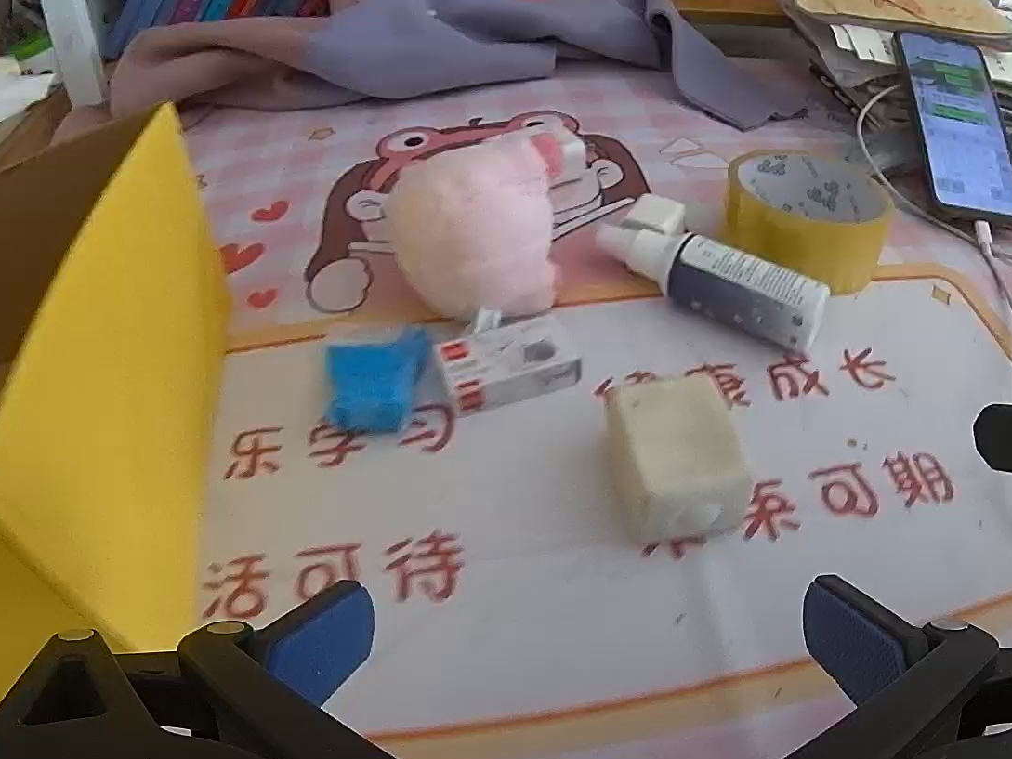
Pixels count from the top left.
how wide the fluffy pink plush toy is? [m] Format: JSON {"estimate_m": 0.071}
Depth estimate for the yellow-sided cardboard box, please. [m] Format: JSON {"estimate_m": 0.142}
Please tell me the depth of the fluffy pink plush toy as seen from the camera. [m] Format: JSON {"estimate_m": 0.268}
